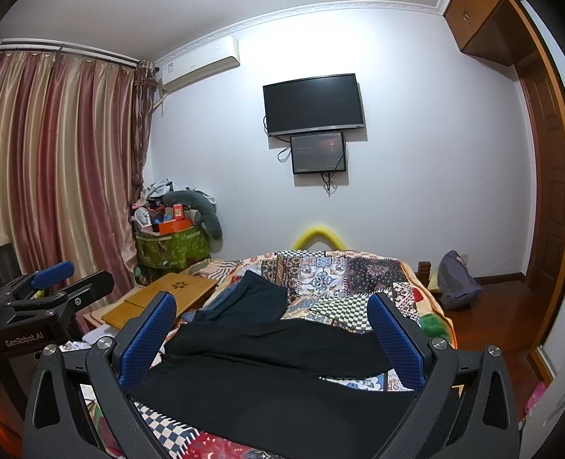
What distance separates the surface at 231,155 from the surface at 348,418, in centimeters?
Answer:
188.6 cm
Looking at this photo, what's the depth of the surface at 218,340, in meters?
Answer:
0.466 m
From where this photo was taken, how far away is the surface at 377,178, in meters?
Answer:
1.539 m
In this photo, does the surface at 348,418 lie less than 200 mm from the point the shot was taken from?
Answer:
no
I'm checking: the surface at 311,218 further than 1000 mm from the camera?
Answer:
yes
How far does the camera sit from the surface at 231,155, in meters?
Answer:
1.818 m
